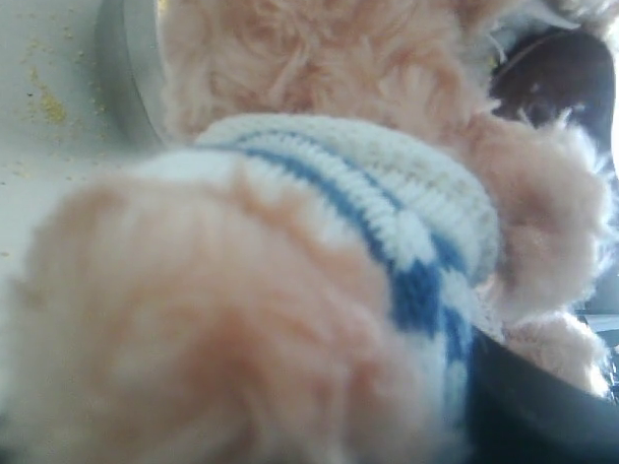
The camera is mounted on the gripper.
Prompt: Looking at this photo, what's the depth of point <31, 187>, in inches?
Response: From the viewpoint of this photo, point <31, 187> is 8.2 in away.

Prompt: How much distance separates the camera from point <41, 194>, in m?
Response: Measured from the camera, point <41, 194> is 0.212 m away.

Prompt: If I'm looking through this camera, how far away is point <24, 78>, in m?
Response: Point <24, 78> has a depth from the camera of 0.207 m.

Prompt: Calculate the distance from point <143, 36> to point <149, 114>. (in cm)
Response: Measured in 3D, the distance from point <143, 36> to point <149, 114> is 3.3 cm.

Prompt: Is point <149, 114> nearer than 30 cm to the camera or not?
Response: Yes

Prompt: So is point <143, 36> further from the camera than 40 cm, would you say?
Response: No

